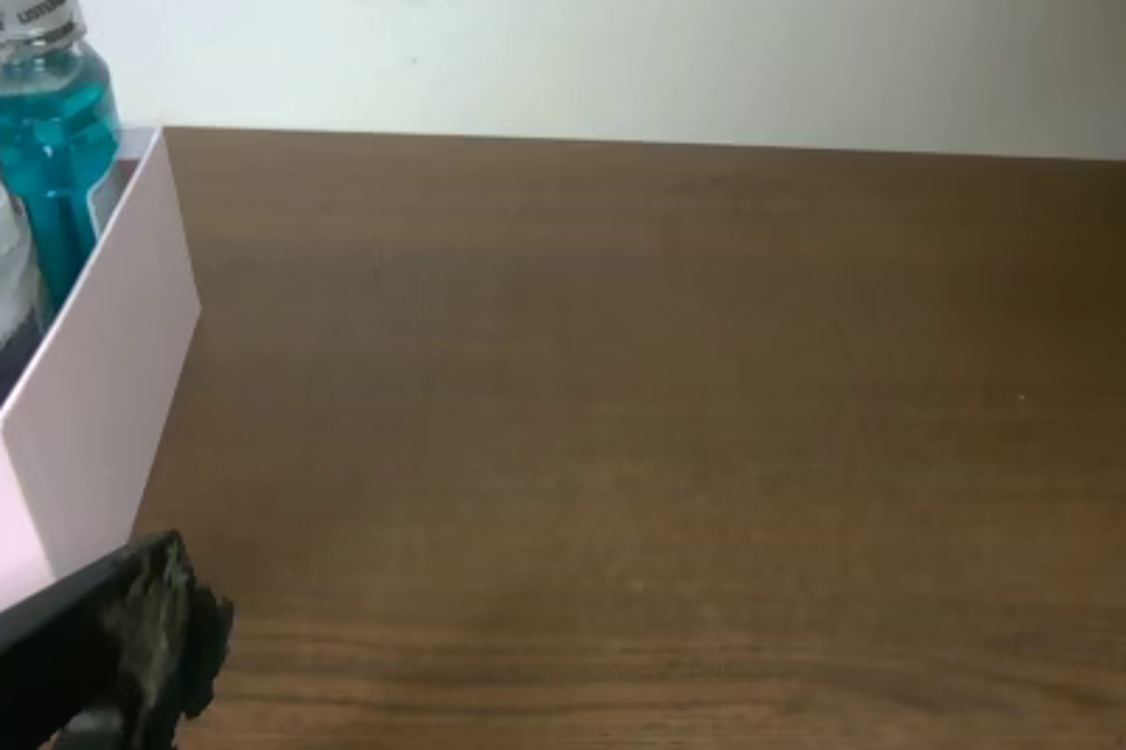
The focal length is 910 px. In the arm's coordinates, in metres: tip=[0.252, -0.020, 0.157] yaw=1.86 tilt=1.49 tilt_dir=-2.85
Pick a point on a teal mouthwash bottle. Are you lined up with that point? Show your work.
Teal mouthwash bottle: at (46, 110)
Spot straight below the gripper: below the picture
Gap right in the picture ~ -0.191 m
Gap up in the picture ~ 0.210 m
Picture right, in the arm's axes = (cos(yaw), sin(yaw)) = (cos(1.86), sin(1.86)) = (-0.285, 0.958)
Picture up, in the arm's axes = (-sin(yaw), cos(yaw)) = (-0.958, -0.285)
Move = gap right * picture right + gap up * picture up = -0.191 * (-0.285, 0.958) + 0.210 * (-0.958, -0.285) = (-0.147, -0.243) m
Goal = tip + move = (0.252, -0.020) + (-0.147, -0.243) = (0.105, -0.263) m
Length of the move = sqrt((-0.147)**2 + (-0.243)**2) = 0.284 m
Lined up (within 0.02 m)? 0.284 >= 0.02, so no
